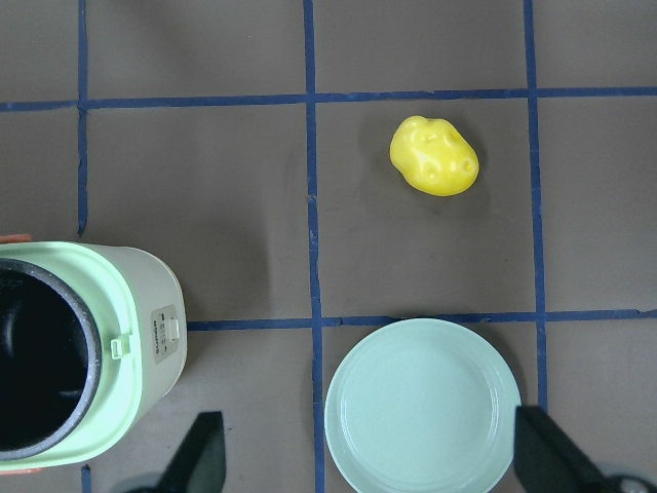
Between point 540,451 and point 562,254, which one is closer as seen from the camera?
point 540,451

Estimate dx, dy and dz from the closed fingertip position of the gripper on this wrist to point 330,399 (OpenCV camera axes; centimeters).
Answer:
(-1.5, 9.6, 31.8)

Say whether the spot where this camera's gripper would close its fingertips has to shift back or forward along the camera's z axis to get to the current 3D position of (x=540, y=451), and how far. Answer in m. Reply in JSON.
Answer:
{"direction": "back", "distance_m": 0.031}

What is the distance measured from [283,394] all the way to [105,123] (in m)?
0.343

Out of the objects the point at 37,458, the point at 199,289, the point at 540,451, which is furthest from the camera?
the point at 199,289

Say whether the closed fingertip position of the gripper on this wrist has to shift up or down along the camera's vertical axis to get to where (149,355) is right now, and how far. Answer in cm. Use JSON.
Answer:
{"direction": "down", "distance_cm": 2.4}

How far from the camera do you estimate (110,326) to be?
0.341 meters

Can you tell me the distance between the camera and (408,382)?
1.613ft

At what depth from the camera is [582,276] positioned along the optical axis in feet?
1.646

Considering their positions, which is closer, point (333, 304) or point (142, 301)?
point (142, 301)

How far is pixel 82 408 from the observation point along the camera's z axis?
0.324m

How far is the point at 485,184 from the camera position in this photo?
50.2 cm

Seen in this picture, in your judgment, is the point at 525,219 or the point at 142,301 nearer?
the point at 142,301

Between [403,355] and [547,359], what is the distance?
0.505 feet

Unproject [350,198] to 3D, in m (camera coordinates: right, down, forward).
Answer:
(0.017, -0.047, 0.502)

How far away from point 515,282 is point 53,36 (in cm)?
55.7

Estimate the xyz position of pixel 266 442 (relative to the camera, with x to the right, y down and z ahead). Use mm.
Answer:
(-72, 209, 498)

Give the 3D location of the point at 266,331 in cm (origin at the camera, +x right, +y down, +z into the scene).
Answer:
(-7.2, 9.2, 50.0)

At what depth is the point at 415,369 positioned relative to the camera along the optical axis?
1.613 feet

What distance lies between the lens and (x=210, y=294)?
0.500 metres

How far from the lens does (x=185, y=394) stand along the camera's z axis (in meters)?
0.498

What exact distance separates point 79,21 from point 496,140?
46.1 cm

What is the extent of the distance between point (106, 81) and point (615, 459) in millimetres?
672

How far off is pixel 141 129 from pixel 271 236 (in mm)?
178

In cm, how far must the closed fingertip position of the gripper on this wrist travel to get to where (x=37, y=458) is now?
30.0

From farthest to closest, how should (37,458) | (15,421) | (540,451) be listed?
(15,421), (37,458), (540,451)

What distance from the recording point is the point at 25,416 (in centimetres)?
37.5
